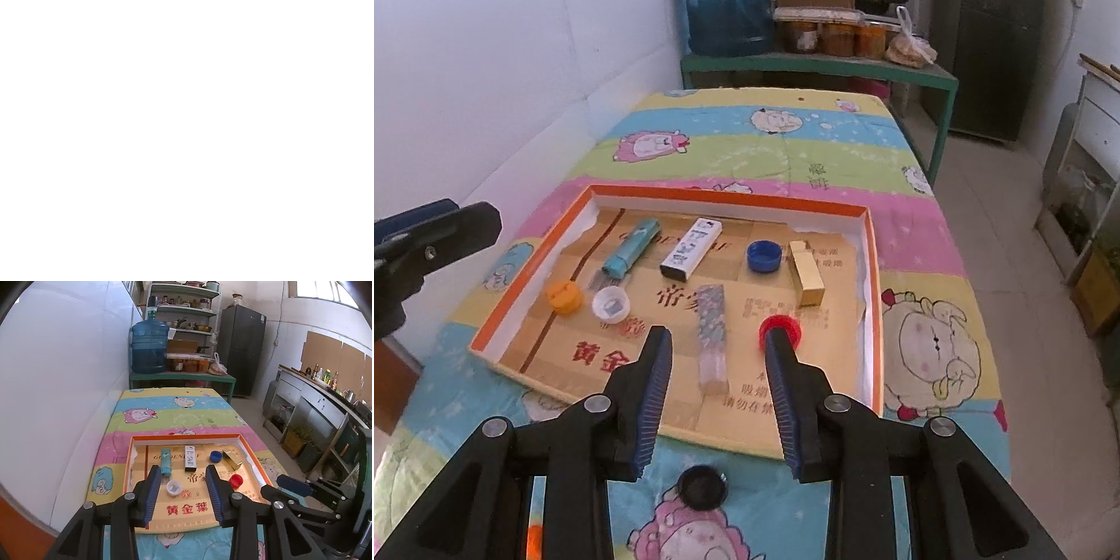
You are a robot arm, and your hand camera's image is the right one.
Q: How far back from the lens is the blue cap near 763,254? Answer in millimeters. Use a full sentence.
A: The blue cap near 763,254 appears at a camera distance of 311 millimeters.
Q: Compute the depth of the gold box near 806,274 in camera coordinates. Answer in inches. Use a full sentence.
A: The distance between the lens and the gold box near 806,274 is 10.8 inches.
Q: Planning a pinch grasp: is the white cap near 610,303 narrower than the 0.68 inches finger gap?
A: No.
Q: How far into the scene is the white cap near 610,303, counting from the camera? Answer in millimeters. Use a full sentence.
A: From the lens, the white cap near 610,303 is about 281 millimeters away.
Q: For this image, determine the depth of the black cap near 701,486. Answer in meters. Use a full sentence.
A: The camera sees the black cap near 701,486 at a depth of 0.172 meters.
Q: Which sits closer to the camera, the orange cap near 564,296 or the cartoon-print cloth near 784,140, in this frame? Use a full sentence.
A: From the camera's viewpoint, the closer of the orange cap near 564,296 and the cartoon-print cloth near 784,140 is the orange cap.
